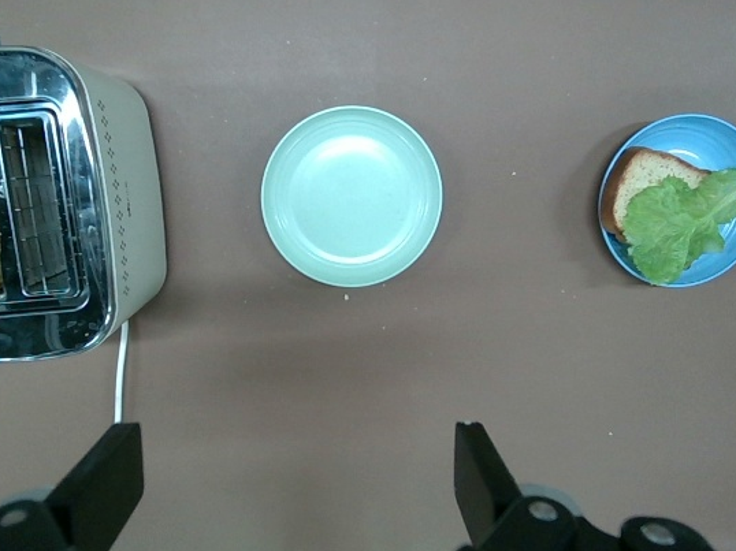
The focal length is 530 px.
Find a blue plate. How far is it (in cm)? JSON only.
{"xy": [710, 144], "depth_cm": 60.5}
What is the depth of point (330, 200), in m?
0.596
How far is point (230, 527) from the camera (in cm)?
65.3
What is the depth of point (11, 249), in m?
0.417
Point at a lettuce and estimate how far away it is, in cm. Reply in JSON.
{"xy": [675, 219], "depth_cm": 56.8}
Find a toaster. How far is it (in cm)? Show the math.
Position in the image: (58, 130)
Opposite edges: (4, 47), (59, 354)
Size in the image = √((59 - 4)² + (354 - 47)²) = 312 px
Real size ≈ 24.2 cm
Distance from the camera = focal length × real size / size in the image = 530 × 24.2 / 312 = 41.1 cm
